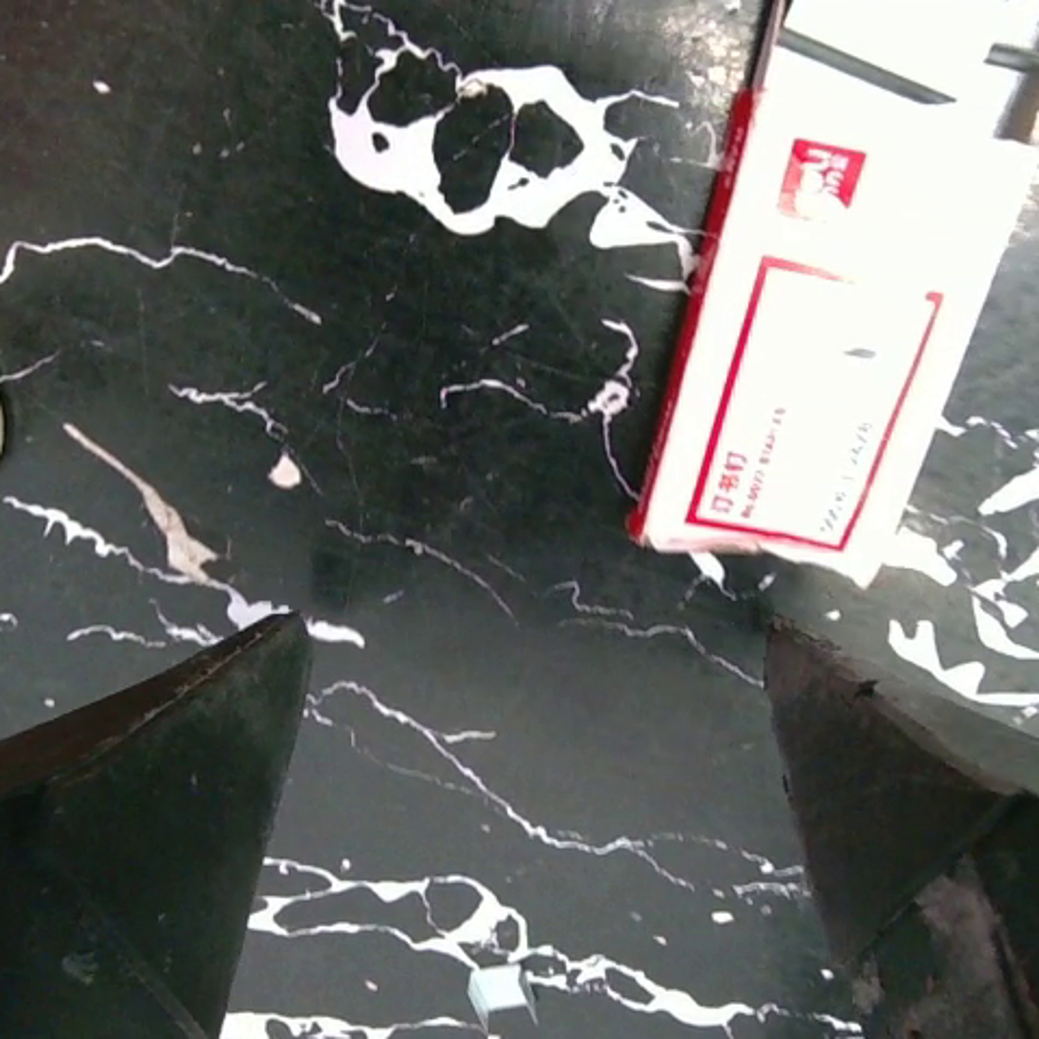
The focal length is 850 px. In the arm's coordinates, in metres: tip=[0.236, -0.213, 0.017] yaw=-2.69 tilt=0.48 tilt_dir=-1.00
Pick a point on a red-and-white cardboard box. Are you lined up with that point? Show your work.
Red-and-white cardboard box: at (879, 161)
Where the gripper would land: (535, 614)
Offset right in the image ≈ 0.045 m
Offset up in the image ≈ 0.077 m
Image right, in the arm's axes = (cos(yaw), sin(yaw)) = (cos(-2.69), sin(-2.69)) = (-0.900, -0.436)
Image up, in the arm's axes = (-sin(yaw), cos(yaw)) = (0.436, -0.900)
Move = offset right × image right + offset up × image up = 0.045 × (-0.900, -0.436) + 0.077 × (0.436, -0.900) = (-0.007, -0.089) m
New position = tip + move = (0.236, -0.213) + (-0.007, -0.089) = (0.229, -0.302) m
Distance to move = √((-0.007)² + (-0.089)²) = 0.089 m
Lined up (within 0.02 m)? 0.089 ≥ 0.02, so no
